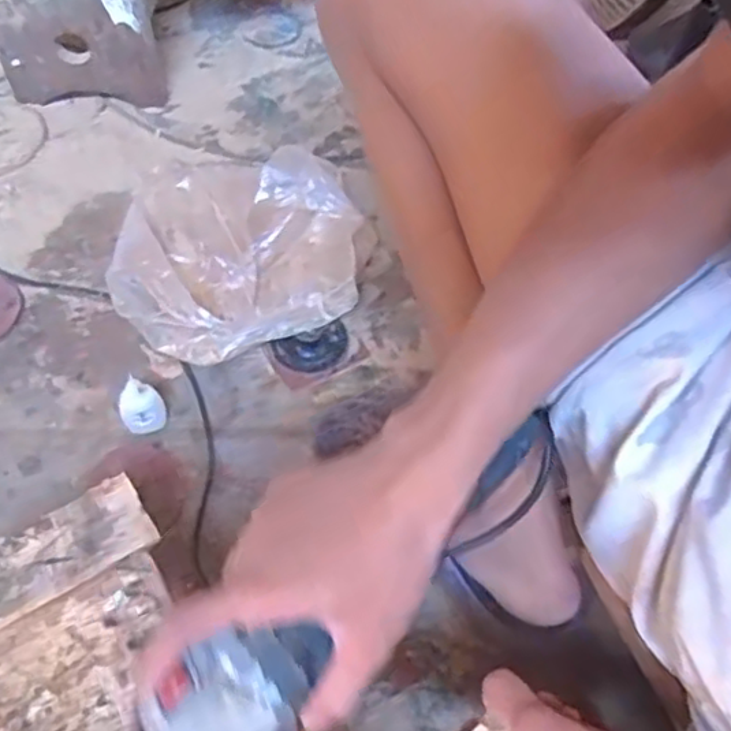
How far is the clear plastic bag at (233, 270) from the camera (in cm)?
85.9
